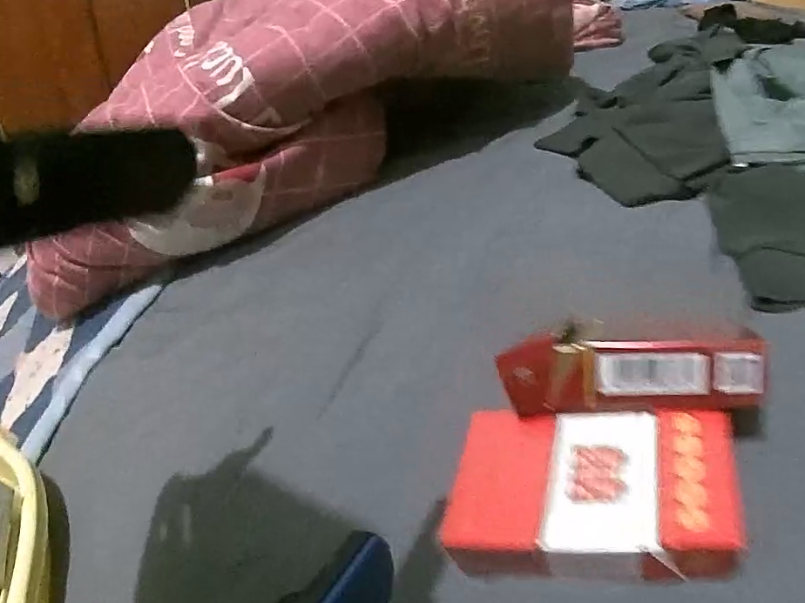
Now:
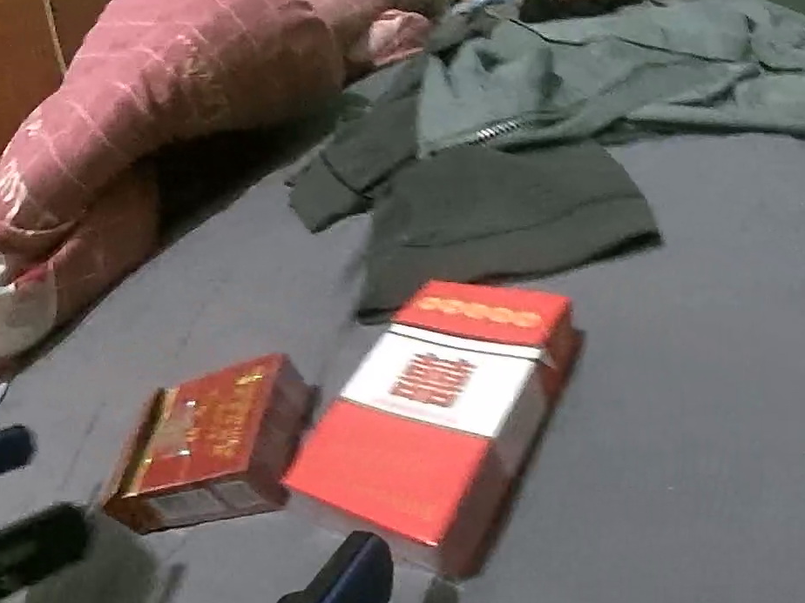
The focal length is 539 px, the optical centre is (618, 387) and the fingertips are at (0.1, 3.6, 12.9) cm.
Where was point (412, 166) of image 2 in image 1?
[731, 171]
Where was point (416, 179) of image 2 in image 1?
[742, 185]
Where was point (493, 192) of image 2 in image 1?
out of view
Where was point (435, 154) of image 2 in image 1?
[751, 165]
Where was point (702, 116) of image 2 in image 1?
out of view
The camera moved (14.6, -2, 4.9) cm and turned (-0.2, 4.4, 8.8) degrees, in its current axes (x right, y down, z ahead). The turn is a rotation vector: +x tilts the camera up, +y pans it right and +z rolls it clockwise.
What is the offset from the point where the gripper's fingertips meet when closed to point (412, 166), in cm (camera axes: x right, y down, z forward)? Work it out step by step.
In image 1: (731, 171)
Lens distortion: too large to triangulate
Estimated depth ≈ 27.9 cm
Right of the camera ≈ -12.0 cm
Down from the camera ≈ -12.9 cm
Offset = (right, down, depth) - fingertips = (-12.0, -12.9, 27.9) - (0.1, 3.6, 12.9) = (-12.1, -16.5, 15.0) cm
Between the fingers? no
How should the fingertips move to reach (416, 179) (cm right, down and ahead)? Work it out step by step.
In image 1: (742, 185)
Lens distortion: too large to triangulate
Estimated depth ≈ 26.7 cm
Right of the camera ≈ -11.2 cm
Down from the camera ≈ -11.5 cm
Offset = (right, down, depth) - fingertips = (-11.2, -11.5, 26.7) - (0.1, 3.6, 12.9) = (-11.3, -15.1, 13.8) cm
Between the fingers? no
